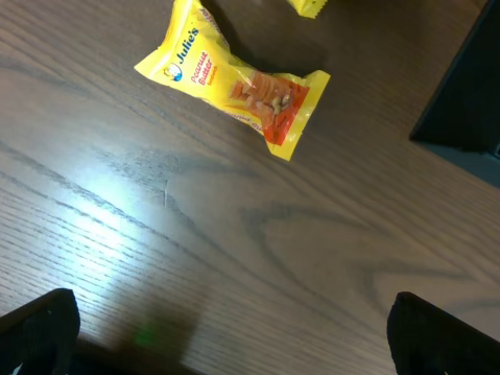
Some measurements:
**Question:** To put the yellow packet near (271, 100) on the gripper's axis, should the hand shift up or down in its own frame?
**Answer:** It's up.

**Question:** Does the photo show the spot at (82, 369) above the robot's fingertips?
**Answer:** No.

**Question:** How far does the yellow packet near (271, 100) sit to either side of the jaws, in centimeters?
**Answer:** About 2.7 cm to the right, I think.

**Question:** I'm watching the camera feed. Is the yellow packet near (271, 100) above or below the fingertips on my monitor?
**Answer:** The yellow packet near (271, 100) appears above the fingertips in the camera image.

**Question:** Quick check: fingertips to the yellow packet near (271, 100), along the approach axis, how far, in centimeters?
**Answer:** Roughly 15.2 cm.

